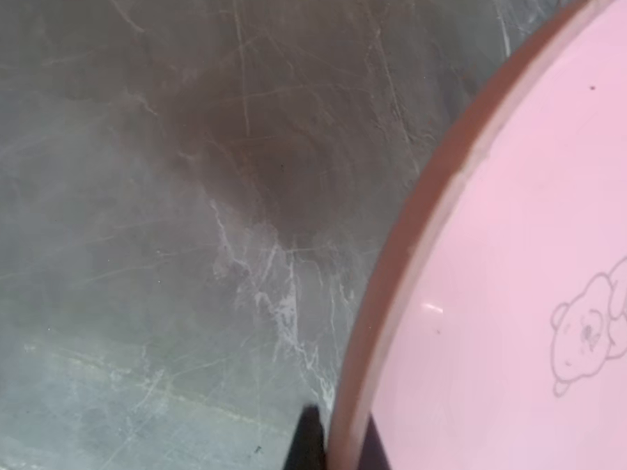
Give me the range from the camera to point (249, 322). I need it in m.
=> 0.251 metres
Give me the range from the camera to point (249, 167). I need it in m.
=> 0.241 metres
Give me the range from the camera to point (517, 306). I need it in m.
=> 0.118 metres
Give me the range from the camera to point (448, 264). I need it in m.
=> 0.104 metres
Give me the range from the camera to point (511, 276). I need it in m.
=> 0.114 metres
